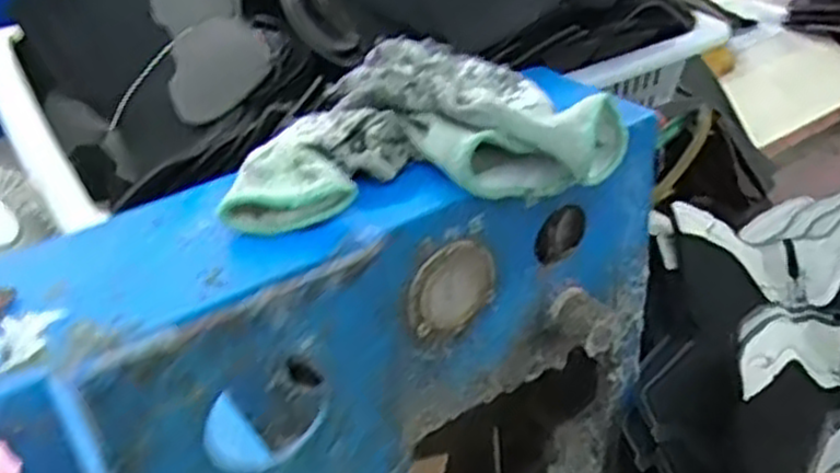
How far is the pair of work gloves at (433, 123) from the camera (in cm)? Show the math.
Edges: (220, 200), (628, 143)
Actual span ≈ 23.9 cm
Apparent span = √((628 - 220)² + (200 - 143)²) = 412 px
Focal length ≈ 840 px
Depth = focal length · actual span / apparent span = 840 · 23.9 / 412 = 48.7 cm
